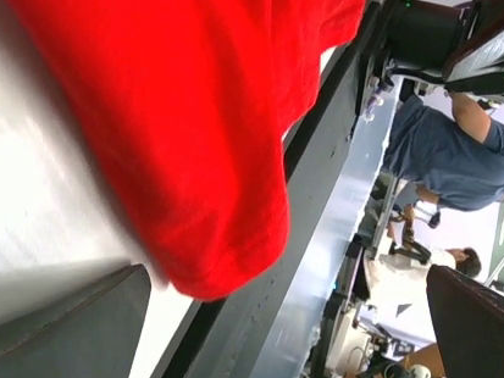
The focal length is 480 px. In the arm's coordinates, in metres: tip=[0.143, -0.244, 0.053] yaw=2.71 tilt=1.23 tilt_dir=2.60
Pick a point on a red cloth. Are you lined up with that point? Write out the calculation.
Red cloth: at (182, 33)
Going straight down, the gripper lands at: (214, 253)
Gap right in the picture ≈ 0.019 m (measured parallel to the ground, though from here the point appears left of the landing spot)
Gap up in the picture ≈ 0.067 m
Picture right, in the arm's axes = (cos(yaw), sin(yaw)) = (cos(2.71), sin(2.71)) = (-0.908, 0.418)
Picture up, in the arm's axes = (-sin(yaw), cos(yaw)) = (-0.418, -0.908)
Move = gap right * picture right + gap up * picture up = 0.019 * (-0.908, 0.418) + 0.067 * (-0.418, -0.908) = (-0.045, -0.053) m
Goal = tip + move = (0.143, -0.244) + (-0.045, -0.053) = (0.098, -0.297) m
Distance to move = sqrt((-0.045)^2 + (-0.053)^2) = 0.070 m
Lined up (within 0.02 m)? 0.070 >= 0.02, so no
